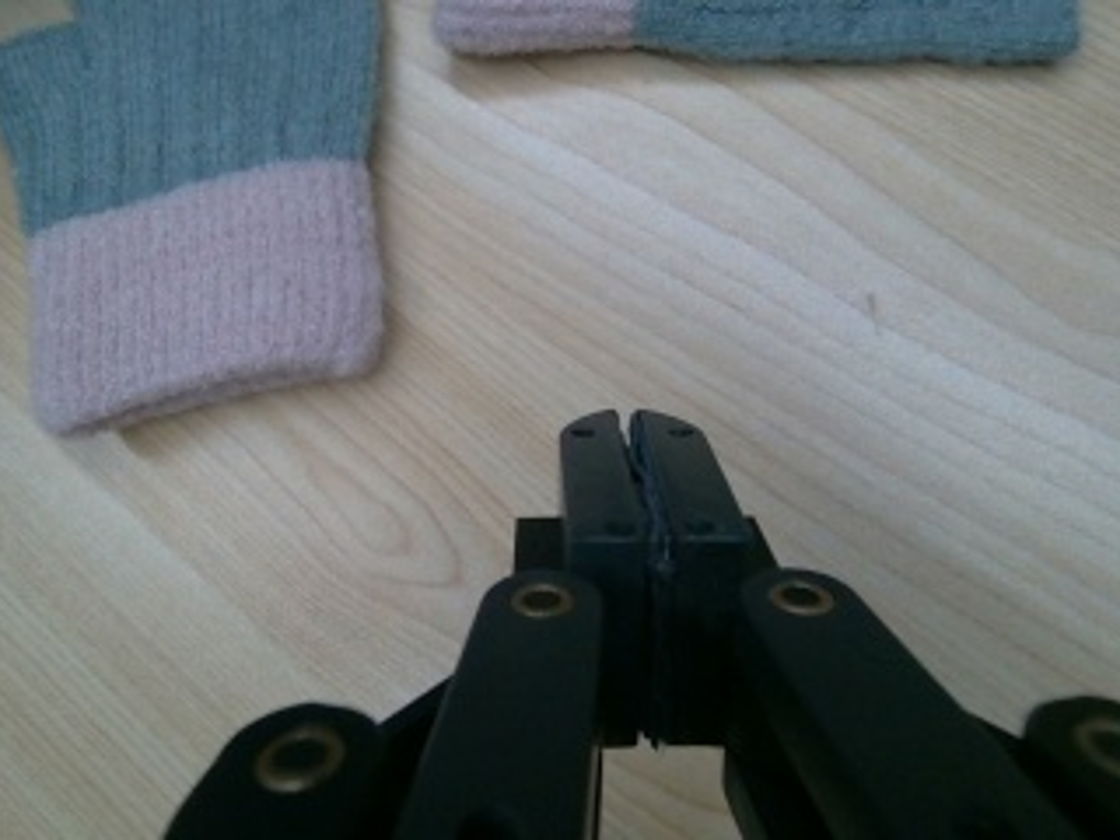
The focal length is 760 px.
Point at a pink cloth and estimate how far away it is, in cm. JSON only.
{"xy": [211, 288], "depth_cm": 17.1}
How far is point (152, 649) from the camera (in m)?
0.170
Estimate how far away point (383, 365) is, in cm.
17.8
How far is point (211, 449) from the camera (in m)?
0.178
